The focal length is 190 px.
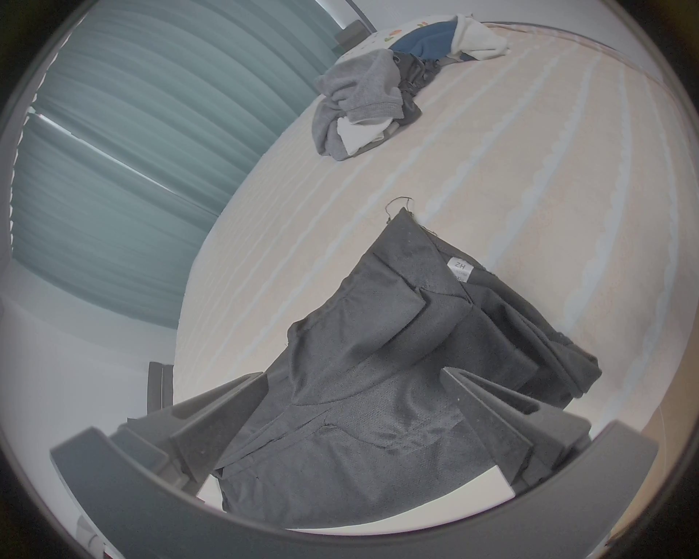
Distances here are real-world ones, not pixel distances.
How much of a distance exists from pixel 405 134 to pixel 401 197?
0.135 m

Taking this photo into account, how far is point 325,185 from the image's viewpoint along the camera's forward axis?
1.028 ft

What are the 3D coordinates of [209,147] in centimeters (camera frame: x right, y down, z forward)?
(-96.8, -91.0, 94.8)

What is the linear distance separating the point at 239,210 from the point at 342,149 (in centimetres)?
60.8

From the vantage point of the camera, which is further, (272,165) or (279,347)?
(272,165)

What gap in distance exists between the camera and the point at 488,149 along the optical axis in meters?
0.154

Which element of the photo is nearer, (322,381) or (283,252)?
(322,381)

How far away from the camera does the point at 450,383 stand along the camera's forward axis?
7.9cm

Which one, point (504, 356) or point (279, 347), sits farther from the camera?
point (279, 347)

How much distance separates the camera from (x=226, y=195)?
1.233 meters

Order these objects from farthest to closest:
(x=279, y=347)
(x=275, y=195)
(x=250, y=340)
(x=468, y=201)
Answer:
(x=275, y=195), (x=250, y=340), (x=279, y=347), (x=468, y=201)

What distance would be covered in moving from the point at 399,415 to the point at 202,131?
1664mm

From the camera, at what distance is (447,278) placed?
0.134 meters

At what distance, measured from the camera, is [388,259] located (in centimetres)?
16.7

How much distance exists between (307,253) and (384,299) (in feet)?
0.525

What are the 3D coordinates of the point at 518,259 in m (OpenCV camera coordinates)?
(0.131, -0.016, 0.116)

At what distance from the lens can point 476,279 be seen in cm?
12.8

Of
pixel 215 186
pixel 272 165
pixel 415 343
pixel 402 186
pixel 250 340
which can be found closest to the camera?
pixel 415 343

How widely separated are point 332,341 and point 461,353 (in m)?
0.108

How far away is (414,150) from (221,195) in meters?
1.541

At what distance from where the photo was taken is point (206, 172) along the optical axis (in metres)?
1.050

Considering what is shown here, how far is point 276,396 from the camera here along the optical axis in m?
0.198

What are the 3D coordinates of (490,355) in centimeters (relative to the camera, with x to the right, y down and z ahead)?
(9.0, 4.8, 9.8)
